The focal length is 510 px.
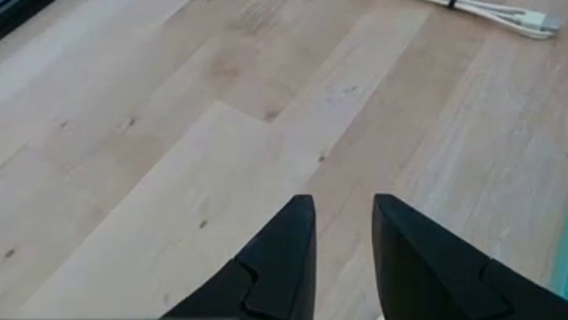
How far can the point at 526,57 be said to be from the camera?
0.370 metres

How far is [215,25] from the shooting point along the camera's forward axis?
0.422m

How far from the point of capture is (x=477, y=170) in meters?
0.320

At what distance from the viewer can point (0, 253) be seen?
12.58 inches

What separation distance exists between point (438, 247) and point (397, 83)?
0.300 meters

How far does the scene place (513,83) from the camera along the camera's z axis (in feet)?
1.168

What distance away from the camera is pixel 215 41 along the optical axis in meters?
0.411

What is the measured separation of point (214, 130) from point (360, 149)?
0.103 metres

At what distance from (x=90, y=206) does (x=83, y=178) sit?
0.078ft

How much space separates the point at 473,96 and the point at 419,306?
0.305m

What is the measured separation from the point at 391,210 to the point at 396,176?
0.763 ft

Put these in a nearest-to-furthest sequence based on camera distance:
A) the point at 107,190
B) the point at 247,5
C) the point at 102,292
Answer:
the point at 102,292
the point at 107,190
the point at 247,5

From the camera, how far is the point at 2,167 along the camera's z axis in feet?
1.173

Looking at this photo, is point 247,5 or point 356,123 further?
point 247,5

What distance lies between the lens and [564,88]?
1.148ft

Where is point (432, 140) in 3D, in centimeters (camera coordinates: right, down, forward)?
(9.8, -1.3, 33.6)

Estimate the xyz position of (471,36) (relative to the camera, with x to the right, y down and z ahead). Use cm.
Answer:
(14.6, -9.6, 38.7)

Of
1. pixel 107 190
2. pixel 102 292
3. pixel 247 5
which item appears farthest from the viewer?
pixel 247 5

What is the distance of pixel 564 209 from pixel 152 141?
0.878ft

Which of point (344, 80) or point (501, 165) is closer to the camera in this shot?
point (501, 165)

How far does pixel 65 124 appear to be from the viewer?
375 millimetres

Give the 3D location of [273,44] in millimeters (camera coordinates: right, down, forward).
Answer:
(-8, -93, 403)

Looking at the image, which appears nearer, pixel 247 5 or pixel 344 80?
pixel 344 80
